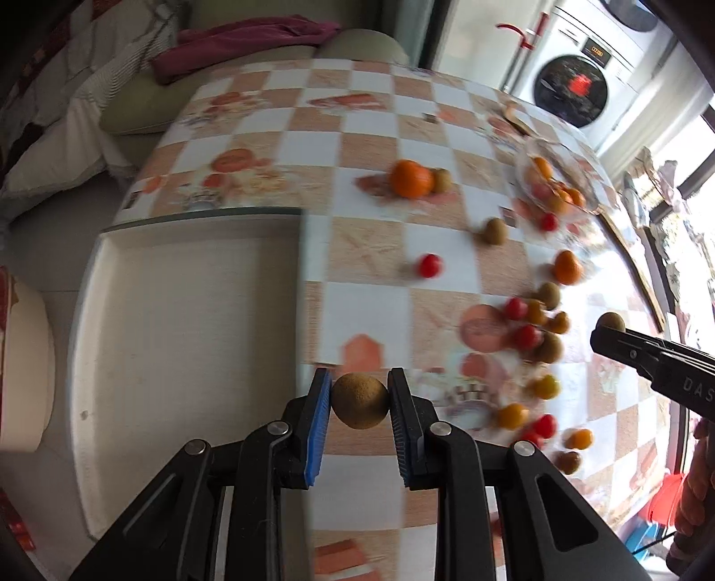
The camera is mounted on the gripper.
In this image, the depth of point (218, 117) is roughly 0.277 meters.
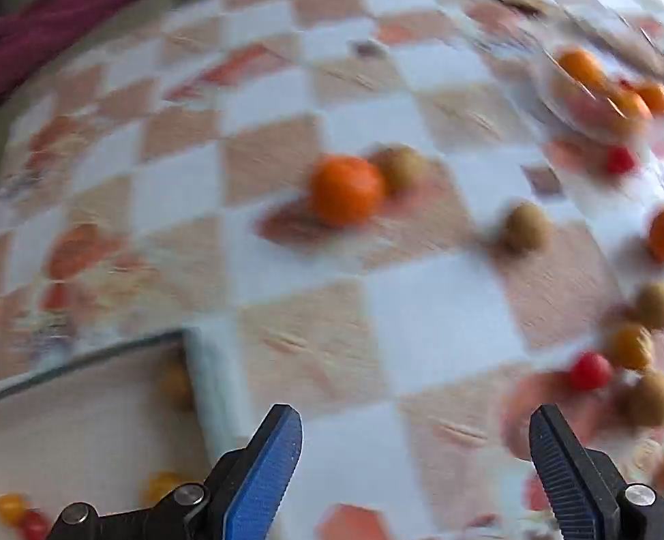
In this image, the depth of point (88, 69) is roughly 0.359 meters.
